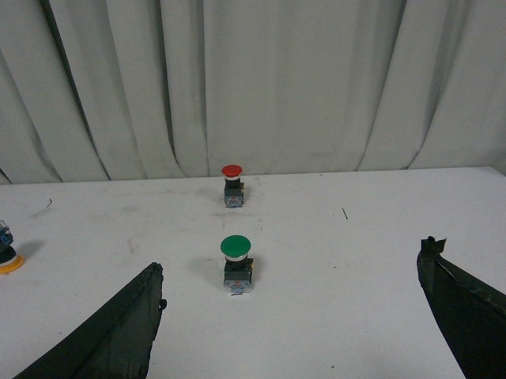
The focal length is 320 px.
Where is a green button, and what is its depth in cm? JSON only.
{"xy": [236, 246], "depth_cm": 40.1}
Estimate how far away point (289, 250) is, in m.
0.500
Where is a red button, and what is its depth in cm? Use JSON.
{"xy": [232, 170], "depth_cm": 58.0}
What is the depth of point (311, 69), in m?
0.573
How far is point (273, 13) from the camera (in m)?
0.519
